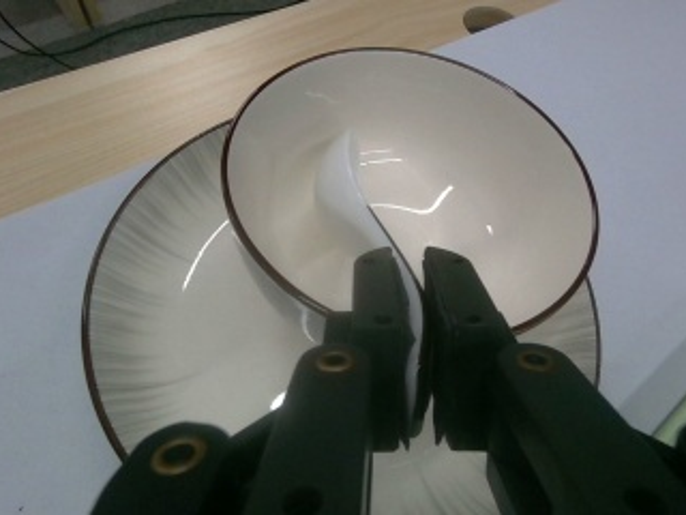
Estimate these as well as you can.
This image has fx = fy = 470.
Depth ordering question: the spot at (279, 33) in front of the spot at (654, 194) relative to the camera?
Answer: No.
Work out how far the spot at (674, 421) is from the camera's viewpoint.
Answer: Approximately 17.7 cm.
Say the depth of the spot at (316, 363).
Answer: Approximately 7.2 cm.
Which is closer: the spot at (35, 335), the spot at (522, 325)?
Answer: The spot at (522, 325).
